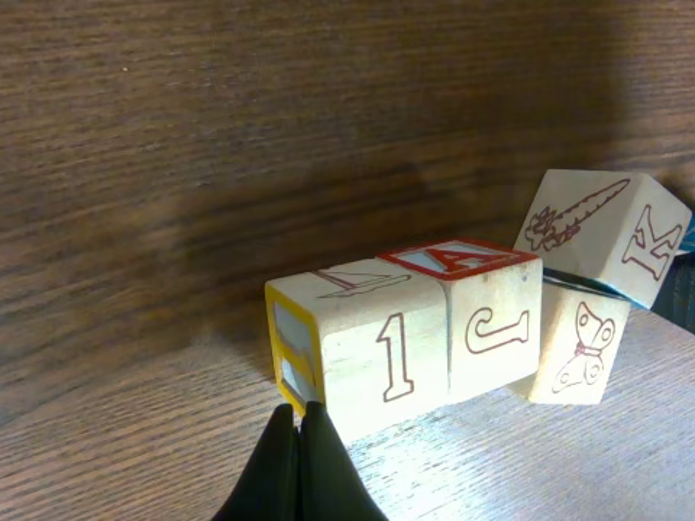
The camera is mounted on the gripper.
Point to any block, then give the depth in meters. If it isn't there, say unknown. (487, 307), 0.107 m
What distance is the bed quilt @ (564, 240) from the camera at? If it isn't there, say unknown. unknown
